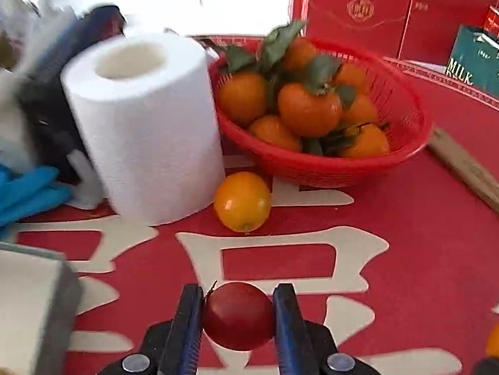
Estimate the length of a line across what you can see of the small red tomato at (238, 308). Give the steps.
True span ≈ 2.4 cm
Edge pixels: (238, 281), (238, 351)
Span in the image = 351 - 281 = 70 px
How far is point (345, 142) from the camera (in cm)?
23.0
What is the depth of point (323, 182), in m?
0.227
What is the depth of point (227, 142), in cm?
26.4
